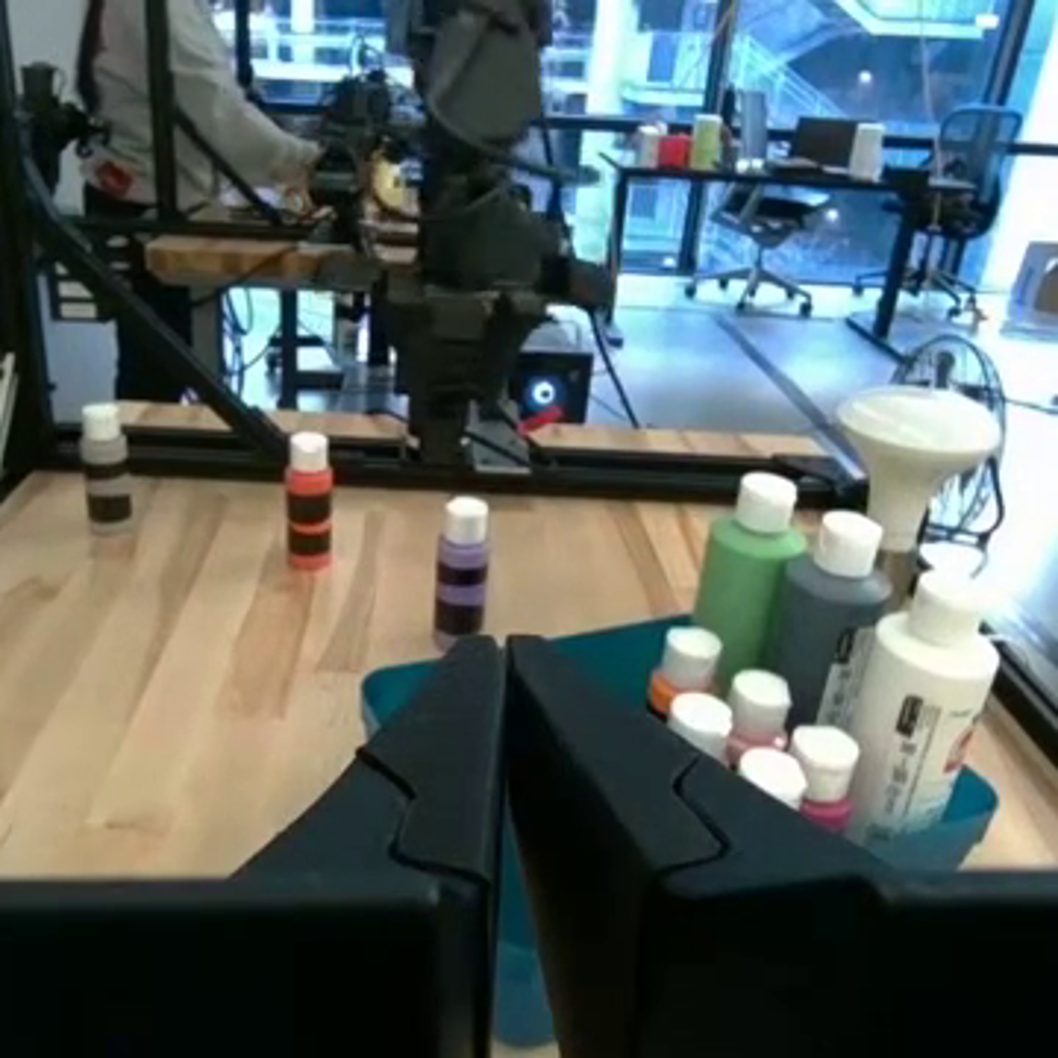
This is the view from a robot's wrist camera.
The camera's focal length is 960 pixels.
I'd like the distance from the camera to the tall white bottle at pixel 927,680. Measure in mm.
391 mm

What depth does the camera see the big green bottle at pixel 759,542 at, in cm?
48.1 cm

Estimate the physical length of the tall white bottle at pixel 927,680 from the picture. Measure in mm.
114 mm

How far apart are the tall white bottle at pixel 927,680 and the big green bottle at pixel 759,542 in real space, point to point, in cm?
11.3 cm

